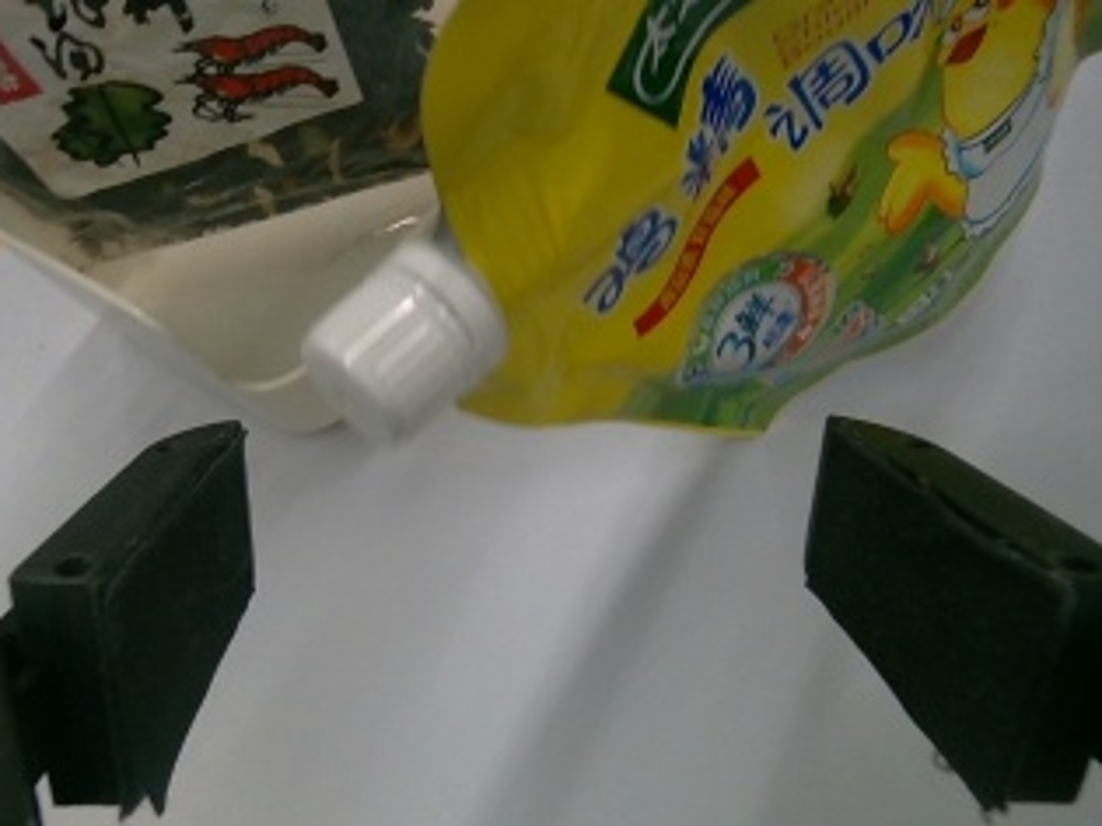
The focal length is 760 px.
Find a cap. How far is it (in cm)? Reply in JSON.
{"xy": [400, 341], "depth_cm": 9.4}
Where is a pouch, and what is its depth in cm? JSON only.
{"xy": [764, 180], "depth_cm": 13.6}
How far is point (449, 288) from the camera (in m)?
0.096
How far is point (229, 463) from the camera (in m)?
0.091
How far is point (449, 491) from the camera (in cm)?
25.7
